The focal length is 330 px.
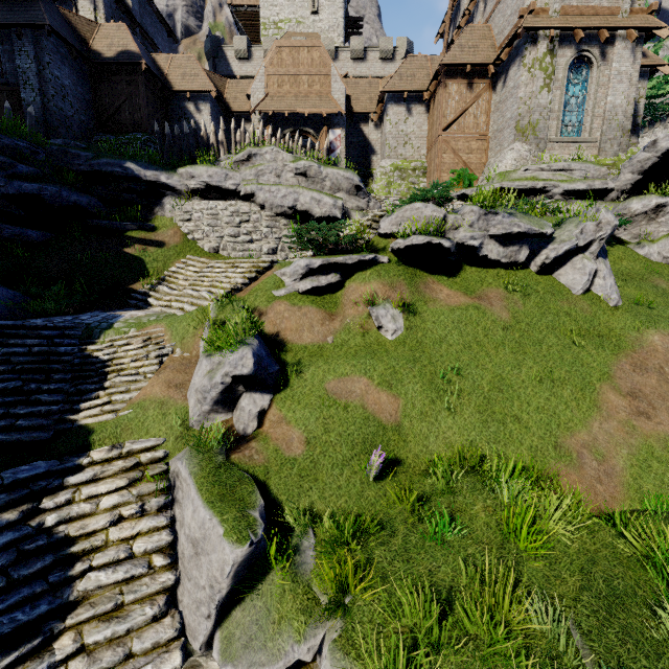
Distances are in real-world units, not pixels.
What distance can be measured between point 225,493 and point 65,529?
286cm

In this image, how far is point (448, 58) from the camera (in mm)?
19266

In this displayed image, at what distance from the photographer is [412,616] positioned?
4480 millimetres

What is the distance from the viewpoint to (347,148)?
1024 inches

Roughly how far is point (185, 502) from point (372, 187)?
24879 millimetres

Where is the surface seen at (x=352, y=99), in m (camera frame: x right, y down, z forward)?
(1.40, -17.92, 25.55)

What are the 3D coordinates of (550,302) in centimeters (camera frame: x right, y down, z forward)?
(674, -99, 1044)

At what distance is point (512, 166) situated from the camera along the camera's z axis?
17.4m

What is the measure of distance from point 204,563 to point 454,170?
20.8 metres

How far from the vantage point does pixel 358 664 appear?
402 cm

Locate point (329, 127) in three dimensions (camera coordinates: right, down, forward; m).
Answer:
(-0.33, -14.38, 23.19)

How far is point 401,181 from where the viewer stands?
23141 mm

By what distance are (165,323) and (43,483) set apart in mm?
4886

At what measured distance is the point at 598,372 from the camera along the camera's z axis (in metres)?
8.68

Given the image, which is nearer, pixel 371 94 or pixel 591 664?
pixel 591 664

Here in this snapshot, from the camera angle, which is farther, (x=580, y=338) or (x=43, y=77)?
(x=43, y=77)

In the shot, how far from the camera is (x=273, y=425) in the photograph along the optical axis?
25.7 feet

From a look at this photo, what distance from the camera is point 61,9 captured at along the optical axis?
19.3 m

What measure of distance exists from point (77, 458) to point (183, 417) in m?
2.05

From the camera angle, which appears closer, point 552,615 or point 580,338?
point 552,615

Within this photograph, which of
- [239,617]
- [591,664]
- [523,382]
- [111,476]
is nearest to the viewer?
[591,664]

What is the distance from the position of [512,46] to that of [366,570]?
24.6m

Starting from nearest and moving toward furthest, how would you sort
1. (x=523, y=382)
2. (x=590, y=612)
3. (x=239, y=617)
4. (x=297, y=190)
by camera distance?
(x=590, y=612), (x=239, y=617), (x=523, y=382), (x=297, y=190)
